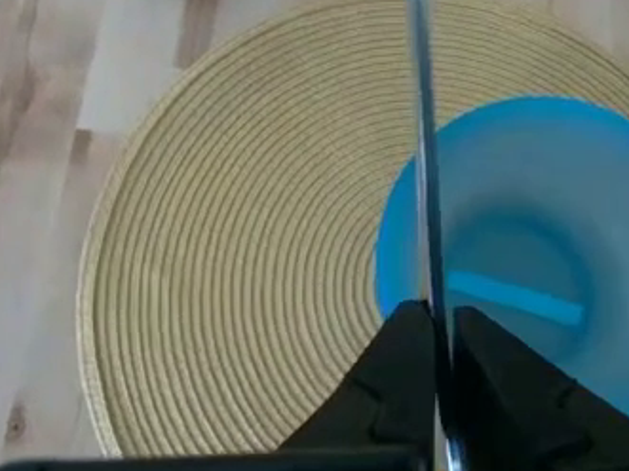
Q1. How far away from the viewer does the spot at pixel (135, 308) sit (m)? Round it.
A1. It's 0.32 m away.

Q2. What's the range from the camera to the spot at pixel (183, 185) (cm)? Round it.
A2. Close to 34 cm.

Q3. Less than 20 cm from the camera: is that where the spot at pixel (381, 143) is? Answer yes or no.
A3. No.

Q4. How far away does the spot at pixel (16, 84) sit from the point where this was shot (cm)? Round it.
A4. Maybe 36 cm.

